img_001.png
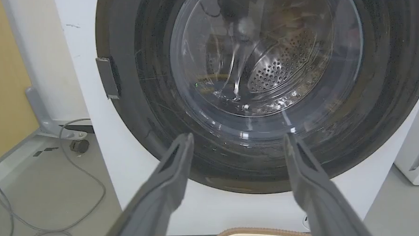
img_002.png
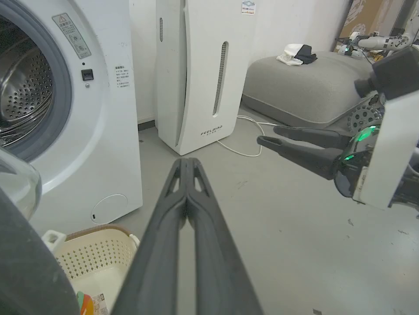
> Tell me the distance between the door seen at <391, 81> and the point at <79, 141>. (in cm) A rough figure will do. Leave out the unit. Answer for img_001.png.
107
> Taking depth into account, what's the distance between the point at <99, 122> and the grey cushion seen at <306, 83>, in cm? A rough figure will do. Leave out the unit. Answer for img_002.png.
121
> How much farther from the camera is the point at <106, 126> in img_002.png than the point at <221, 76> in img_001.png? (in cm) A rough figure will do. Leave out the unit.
7
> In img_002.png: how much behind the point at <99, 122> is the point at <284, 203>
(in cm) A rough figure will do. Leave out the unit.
40
